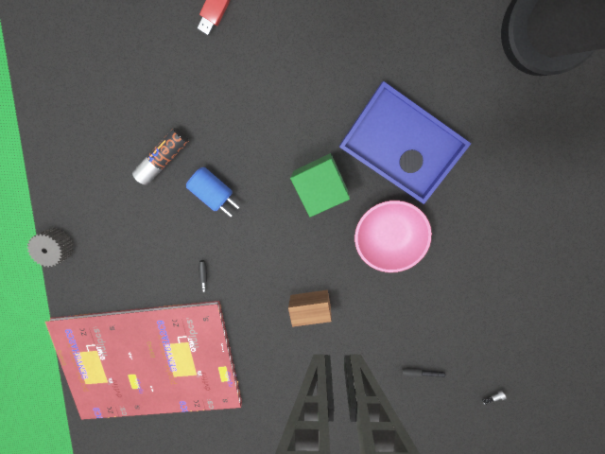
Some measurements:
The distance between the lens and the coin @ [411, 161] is 43cm.
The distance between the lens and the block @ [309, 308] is 46cm.
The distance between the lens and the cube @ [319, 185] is 40cm.
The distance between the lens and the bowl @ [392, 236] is 46cm.
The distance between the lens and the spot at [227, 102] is 42cm.
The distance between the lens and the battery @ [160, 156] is 42cm.
